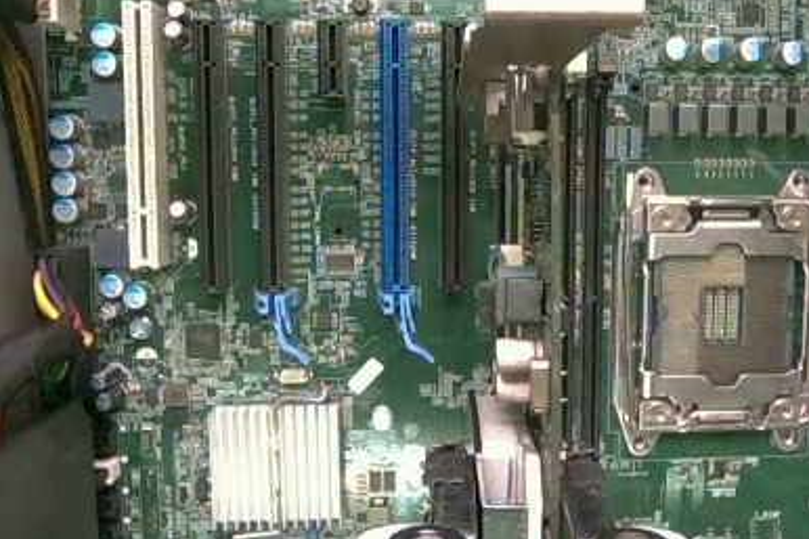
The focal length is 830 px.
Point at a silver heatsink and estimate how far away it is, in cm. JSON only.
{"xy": [275, 464], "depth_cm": 28.1}
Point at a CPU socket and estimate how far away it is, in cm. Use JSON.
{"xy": [719, 305], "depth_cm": 29.0}
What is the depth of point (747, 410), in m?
0.293
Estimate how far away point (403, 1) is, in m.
0.276
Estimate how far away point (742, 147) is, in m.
0.288
